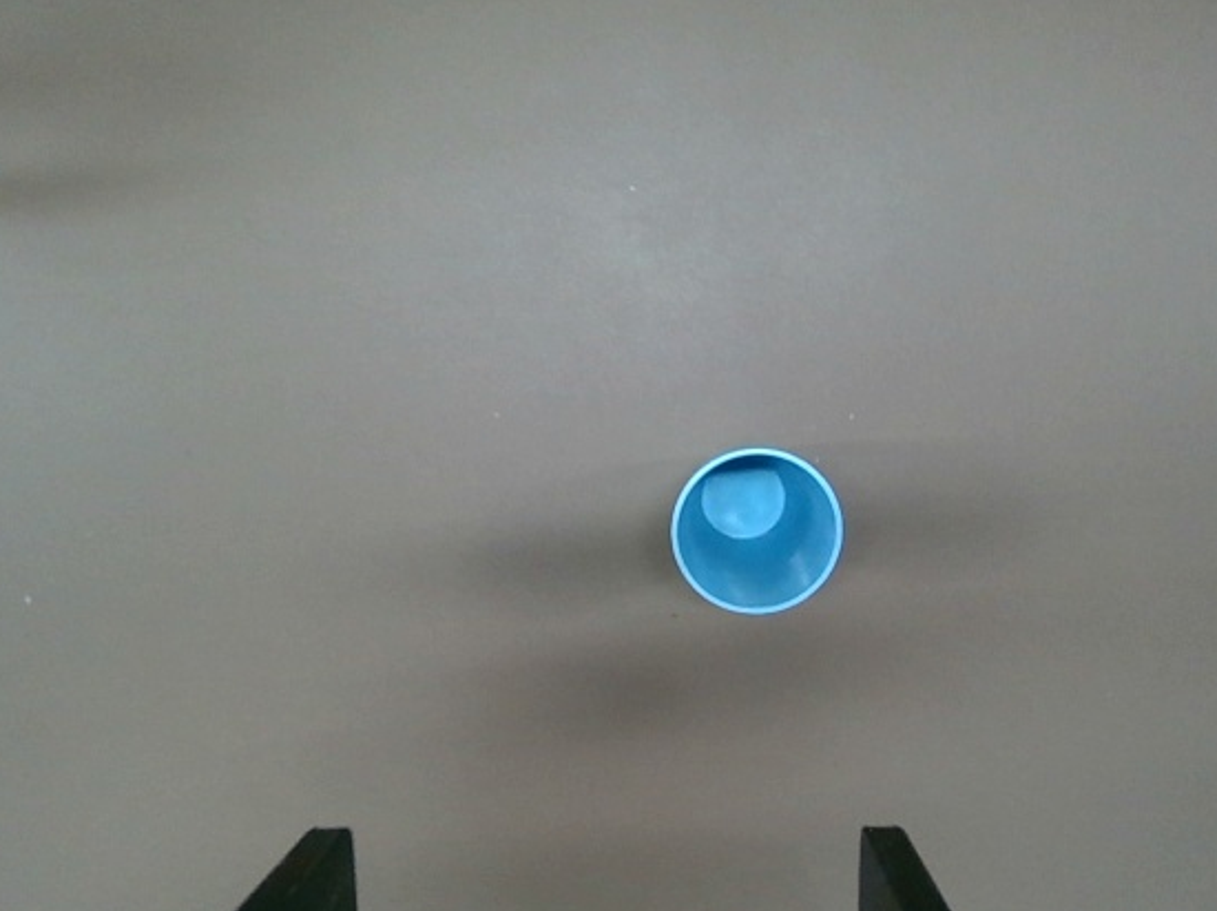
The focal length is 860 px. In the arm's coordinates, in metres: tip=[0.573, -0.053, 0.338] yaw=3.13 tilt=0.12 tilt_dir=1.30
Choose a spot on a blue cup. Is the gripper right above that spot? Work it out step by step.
Blue cup: pixel (757, 522)
Spot straight below the gripper: (663, 513)
Offset right in the picture ~ 0.055 m
Offset up in the picture ~ -0.006 m
Picture right, in the arm's axes = (cos(yaw), sin(yaw)) = (cos(3.13), sin(3.13)) = (-1.000, 0.012)
Picture up, in the arm's axes = (-sin(yaw), cos(yaw)) = (-0.012, -1.000)
Move = offset right * picture right + offset up * picture up = 0.055 * (-1.000, 0.012) + (-0.006) * (-0.012, -1.000) = (-0.055, 0.007) m
Goal = tip + move = (0.573, -0.053) + (-0.055, 0.007) = (0.518, -0.046) m
Distance to move = sqrt((-0.055)**2 + 0.007**2) = 0.055 m
Lined up (within 0.02 m)? 0.055 >= 0.02, so no
